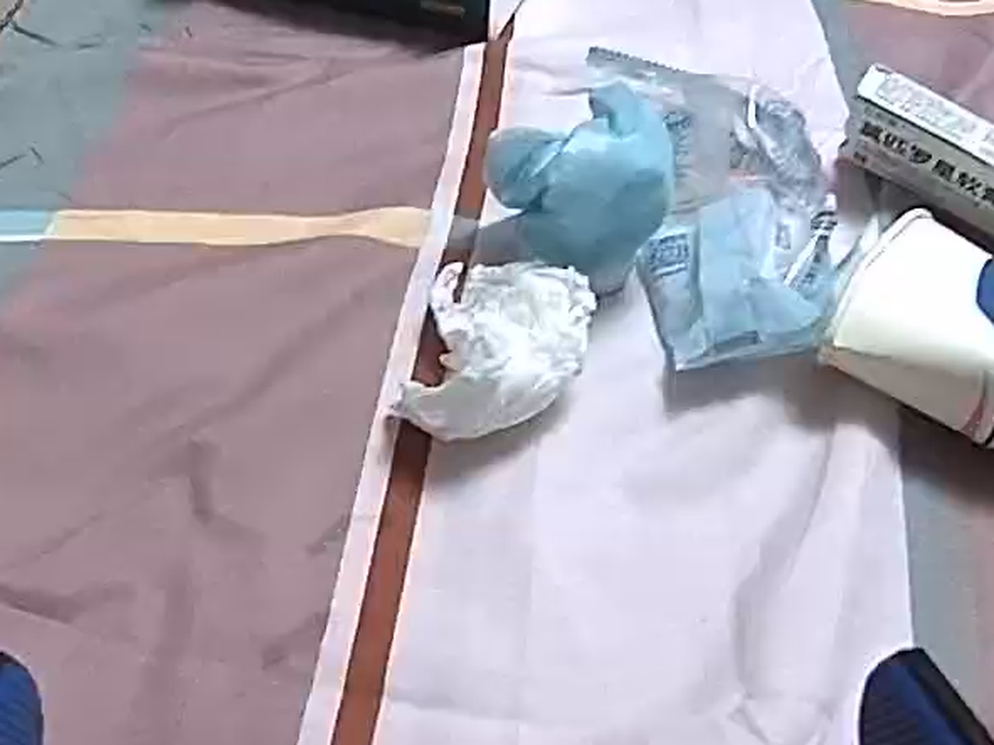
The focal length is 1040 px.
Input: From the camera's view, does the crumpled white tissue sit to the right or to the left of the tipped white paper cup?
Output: Left.
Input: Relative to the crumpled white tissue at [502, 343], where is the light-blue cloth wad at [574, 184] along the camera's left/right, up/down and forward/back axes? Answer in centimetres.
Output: 2.2 centimeters to the right, 4.6 centimeters up, 1.5 centimeters forward.
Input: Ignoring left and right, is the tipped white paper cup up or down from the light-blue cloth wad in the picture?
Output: Down.
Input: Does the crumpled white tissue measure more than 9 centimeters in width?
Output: No.
